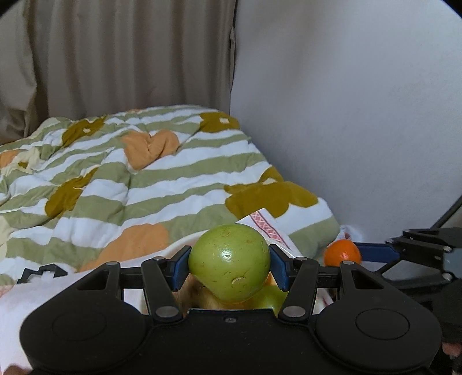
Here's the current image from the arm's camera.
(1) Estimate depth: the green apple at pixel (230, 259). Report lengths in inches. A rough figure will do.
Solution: 5 in.
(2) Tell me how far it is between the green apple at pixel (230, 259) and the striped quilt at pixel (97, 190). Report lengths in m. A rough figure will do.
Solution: 0.54 m.
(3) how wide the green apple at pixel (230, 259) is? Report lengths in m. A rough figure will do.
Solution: 0.05 m.
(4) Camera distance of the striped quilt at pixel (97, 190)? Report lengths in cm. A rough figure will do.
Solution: 51 cm.
